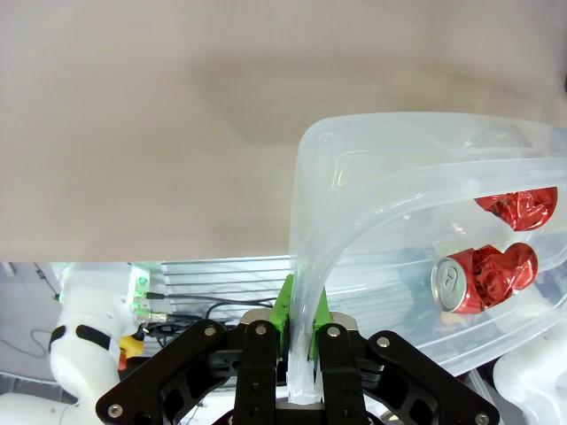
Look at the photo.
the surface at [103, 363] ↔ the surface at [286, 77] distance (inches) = 17.3
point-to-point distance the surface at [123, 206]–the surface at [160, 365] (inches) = 11.2
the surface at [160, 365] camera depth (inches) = 3.5
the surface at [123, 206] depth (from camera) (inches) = 13.0
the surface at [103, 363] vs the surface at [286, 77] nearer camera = surface at [286, 77]
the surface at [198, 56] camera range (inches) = 10.0
